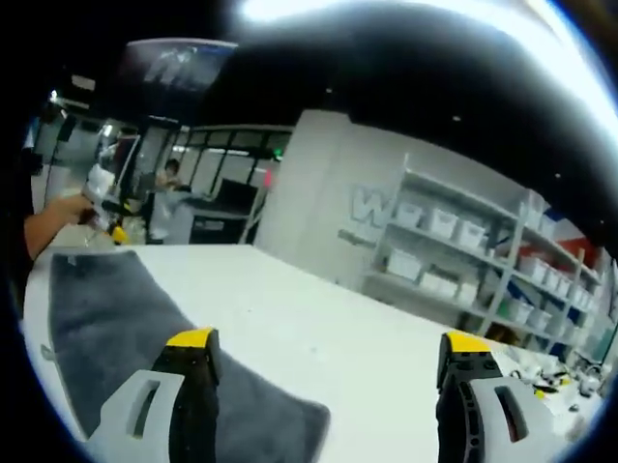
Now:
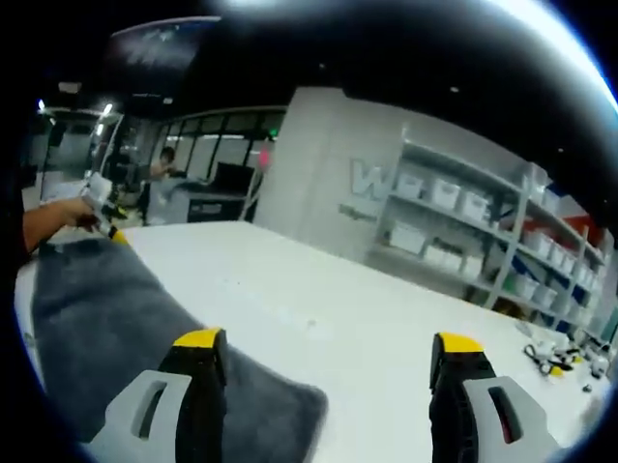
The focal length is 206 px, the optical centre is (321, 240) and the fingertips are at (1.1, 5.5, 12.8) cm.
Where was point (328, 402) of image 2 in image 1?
[331, 416]
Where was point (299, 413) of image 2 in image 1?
[302, 425]
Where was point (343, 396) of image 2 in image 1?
[347, 413]
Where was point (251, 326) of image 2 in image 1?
[261, 350]
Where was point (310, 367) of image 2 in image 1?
[315, 388]
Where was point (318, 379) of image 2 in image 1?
[321, 397]
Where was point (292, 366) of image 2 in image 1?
[298, 386]
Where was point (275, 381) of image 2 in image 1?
[280, 396]
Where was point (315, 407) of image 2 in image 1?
[318, 420]
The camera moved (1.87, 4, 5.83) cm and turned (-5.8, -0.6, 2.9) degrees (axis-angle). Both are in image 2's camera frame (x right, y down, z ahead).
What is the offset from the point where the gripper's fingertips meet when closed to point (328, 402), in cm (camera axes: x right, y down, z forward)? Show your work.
Match in image 1: (331, 416)
Lens distortion: too large to triangulate
Estimated depth ~ 21.2 cm
Right of the camera ~ 1.0 cm
Down from the camera ~ 21.8 cm
Offset = (right, down, depth) - fingertips = (1.0, 21.8, 21.2) - (1.1, 5.5, 12.8) = (-0.1, 16.3, 8.4) cm
Would the fingertips close on that exact spot? no
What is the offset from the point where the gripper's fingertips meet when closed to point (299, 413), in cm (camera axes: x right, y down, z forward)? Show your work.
Match in image 1: (302, 425)
Lens distortion: too large to triangulate
Estimated depth ~ 18.1 cm
Right of the camera ~ -2.6 cm
Down from the camera ~ 20.8 cm
Offset = (right, down, depth) - fingertips = (-2.6, 20.8, 18.1) - (1.1, 5.5, 12.8) = (-3.7, 15.3, 5.3) cm
Would the fingertips close on that exact spot? no
